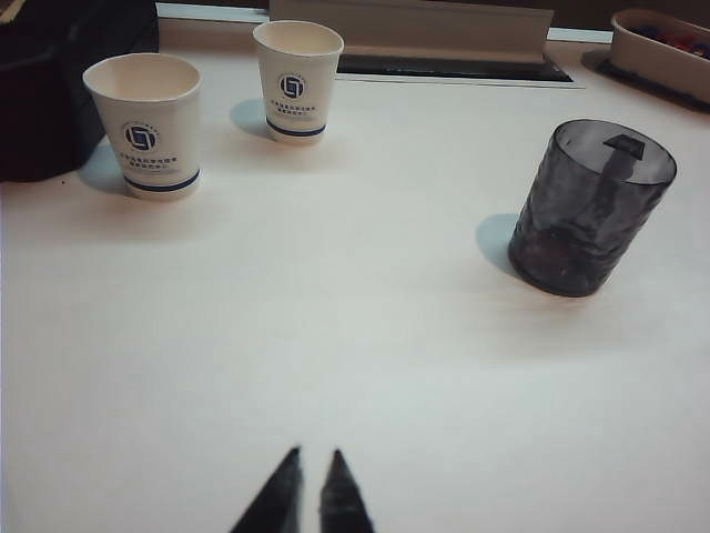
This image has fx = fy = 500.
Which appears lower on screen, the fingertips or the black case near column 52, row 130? The fingertips.
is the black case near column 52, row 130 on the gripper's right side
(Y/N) N.
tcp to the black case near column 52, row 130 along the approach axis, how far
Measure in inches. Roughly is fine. Roughly 12 in.
